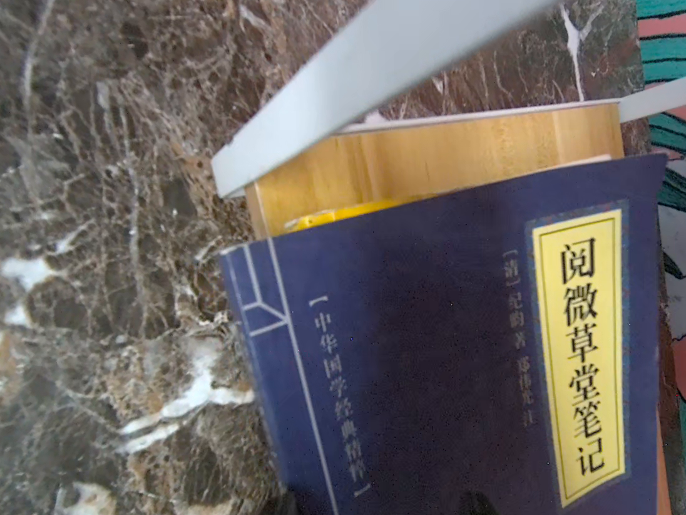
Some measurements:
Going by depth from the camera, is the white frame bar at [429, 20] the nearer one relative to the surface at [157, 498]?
yes
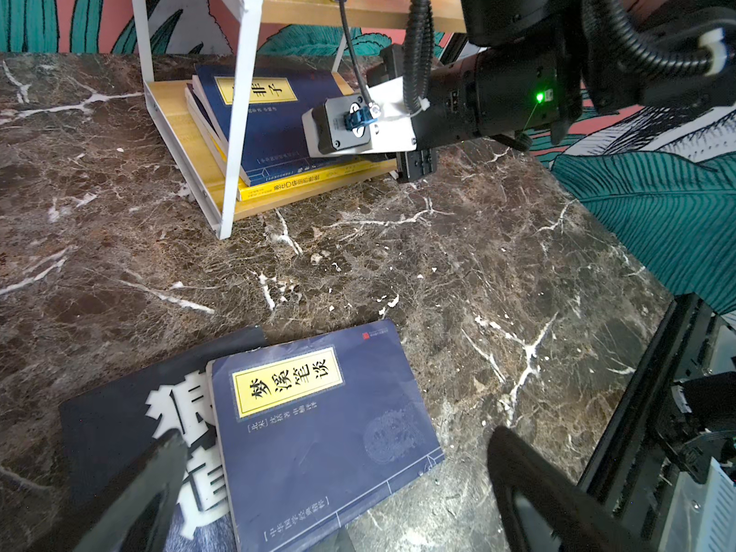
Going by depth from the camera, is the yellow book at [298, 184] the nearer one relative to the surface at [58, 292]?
no
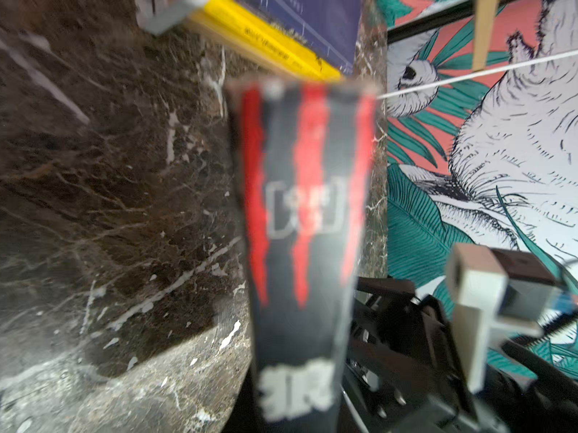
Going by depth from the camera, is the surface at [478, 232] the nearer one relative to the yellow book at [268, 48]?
no
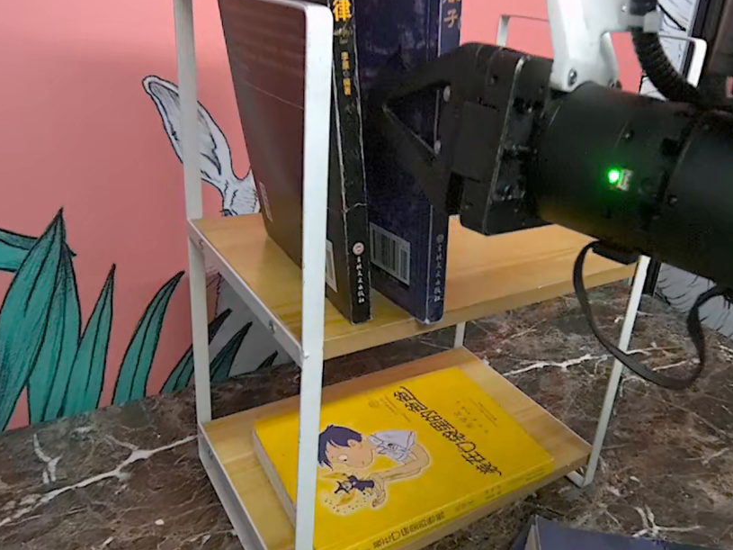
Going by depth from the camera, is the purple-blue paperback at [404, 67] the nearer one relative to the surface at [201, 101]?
yes
